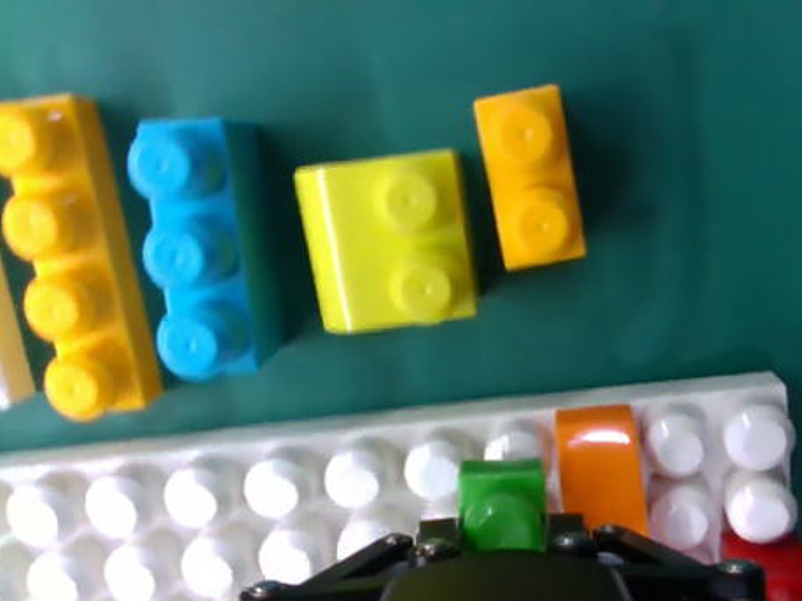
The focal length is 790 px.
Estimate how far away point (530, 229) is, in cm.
27.8
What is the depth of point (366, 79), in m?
0.32
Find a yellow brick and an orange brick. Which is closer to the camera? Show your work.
Yellow brick: pixel (383, 208), depth ≈ 27.6 cm
Orange brick: pixel (596, 430), depth ≈ 31.1 cm
Depths: 27.6 < 31.1
Closer: yellow brick
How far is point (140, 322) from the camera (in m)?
0.33
